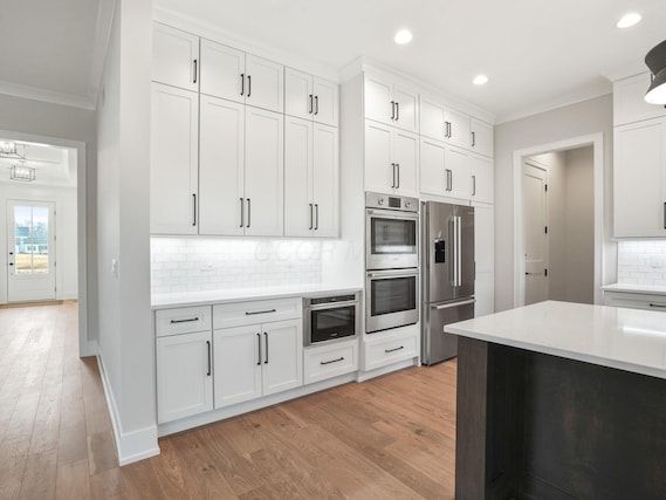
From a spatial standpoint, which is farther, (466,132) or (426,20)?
(466,132)

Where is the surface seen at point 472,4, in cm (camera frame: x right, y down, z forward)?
(101, -179, 264)

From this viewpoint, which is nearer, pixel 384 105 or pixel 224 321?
pixel 224 321

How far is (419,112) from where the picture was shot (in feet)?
12.9

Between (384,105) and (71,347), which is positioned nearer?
(384,105)

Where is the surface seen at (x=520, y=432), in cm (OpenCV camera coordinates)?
(92, 90, 178)

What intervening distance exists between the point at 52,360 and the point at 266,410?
300 centimetres

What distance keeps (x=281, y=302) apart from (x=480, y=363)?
1657 millimetres

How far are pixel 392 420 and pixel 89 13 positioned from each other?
12.6ft

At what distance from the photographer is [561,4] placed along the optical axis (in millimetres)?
2647

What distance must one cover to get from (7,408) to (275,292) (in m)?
2.31

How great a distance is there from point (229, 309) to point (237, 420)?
0.83m

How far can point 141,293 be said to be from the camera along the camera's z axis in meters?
2.19

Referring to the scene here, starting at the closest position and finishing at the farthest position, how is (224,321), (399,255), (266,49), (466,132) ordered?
1. (224,321)
2. (266,49)
3. (399,255)
4. (466,132)

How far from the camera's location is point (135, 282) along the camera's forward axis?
7.10 feet

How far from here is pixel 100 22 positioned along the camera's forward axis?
9.00 ft

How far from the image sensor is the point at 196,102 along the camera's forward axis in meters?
2.77

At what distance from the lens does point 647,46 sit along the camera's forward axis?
3207 millimetres

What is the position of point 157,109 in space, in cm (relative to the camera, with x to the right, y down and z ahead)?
(-128, -102, 259)

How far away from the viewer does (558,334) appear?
1538 millimetres

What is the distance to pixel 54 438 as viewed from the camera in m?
2.41

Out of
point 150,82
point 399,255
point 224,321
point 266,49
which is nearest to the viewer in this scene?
point 150,82

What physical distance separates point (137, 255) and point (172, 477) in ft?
4.21
